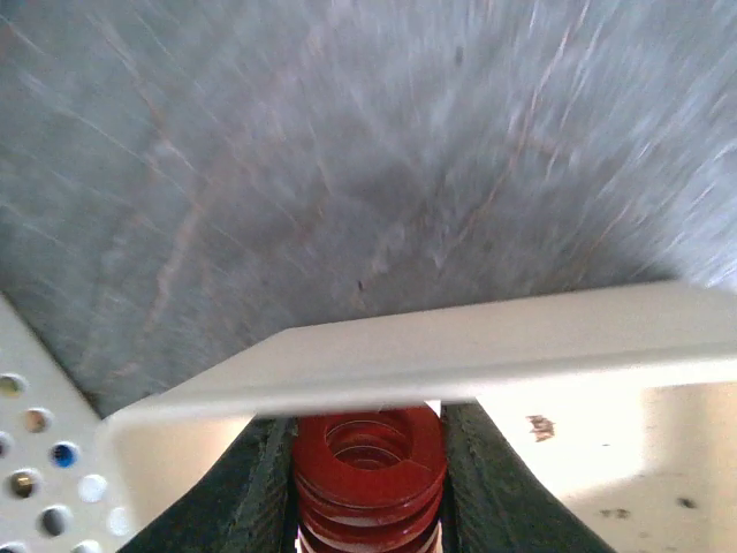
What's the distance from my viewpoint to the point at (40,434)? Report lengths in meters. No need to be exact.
0.15

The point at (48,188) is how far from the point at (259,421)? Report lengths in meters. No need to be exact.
0.14

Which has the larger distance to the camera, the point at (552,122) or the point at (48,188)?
point at (48,188)

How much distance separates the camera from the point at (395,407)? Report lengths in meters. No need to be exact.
0.10

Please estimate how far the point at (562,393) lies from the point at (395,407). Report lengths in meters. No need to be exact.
0.07

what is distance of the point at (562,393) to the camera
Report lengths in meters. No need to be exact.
0.14

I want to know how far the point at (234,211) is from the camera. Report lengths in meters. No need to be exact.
0.15

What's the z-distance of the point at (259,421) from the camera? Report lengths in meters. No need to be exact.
0.08

